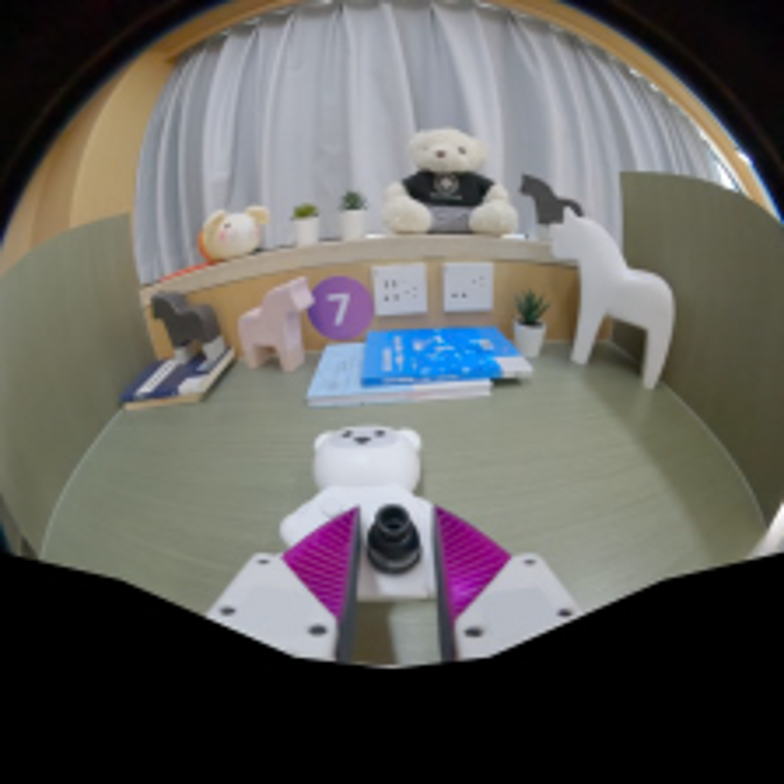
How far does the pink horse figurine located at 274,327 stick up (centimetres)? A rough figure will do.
approx. 14 centimeters

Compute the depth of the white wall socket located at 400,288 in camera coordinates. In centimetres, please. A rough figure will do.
approx. 49 centimeters

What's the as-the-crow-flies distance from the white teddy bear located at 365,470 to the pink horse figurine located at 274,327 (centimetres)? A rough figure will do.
approx. 33 centimeters

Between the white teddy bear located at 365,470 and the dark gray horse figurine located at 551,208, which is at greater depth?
the dark gray horse figurine

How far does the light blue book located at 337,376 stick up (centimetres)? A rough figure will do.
approx. 2 centimeters

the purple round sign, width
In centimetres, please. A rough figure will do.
approx. 11 centimeters

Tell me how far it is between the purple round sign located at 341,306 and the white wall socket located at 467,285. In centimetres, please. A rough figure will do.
approx. 22 centimeters

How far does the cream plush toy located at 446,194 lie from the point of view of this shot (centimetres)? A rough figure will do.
approx. 48 centimeters

